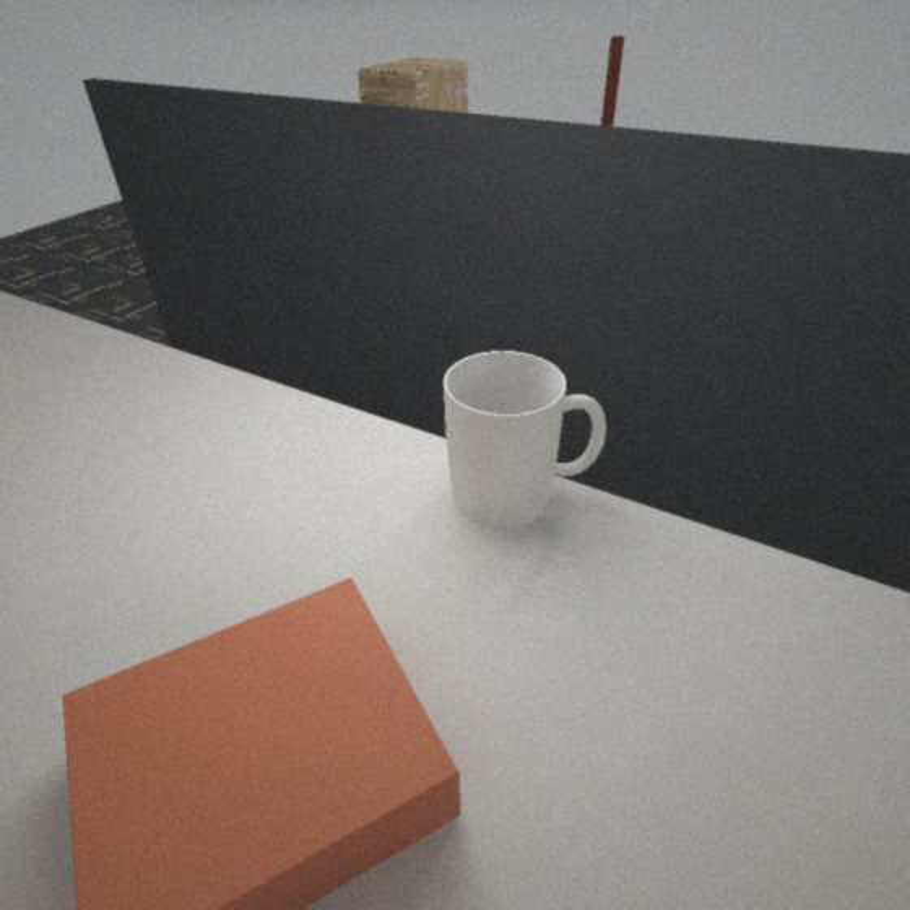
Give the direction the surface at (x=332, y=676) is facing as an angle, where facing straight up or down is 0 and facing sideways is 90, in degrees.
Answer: 0
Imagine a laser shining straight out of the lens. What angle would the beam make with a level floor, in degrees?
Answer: 38
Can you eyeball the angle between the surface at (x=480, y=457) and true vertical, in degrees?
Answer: 1
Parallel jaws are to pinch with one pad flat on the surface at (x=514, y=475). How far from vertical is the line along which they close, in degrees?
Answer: 88
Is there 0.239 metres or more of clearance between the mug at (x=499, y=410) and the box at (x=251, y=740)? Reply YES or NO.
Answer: NO
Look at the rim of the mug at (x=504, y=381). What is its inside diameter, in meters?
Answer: 0.084
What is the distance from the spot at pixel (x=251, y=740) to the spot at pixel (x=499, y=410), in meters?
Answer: 0.303
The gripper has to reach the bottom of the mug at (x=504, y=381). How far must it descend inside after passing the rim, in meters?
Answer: 0.100
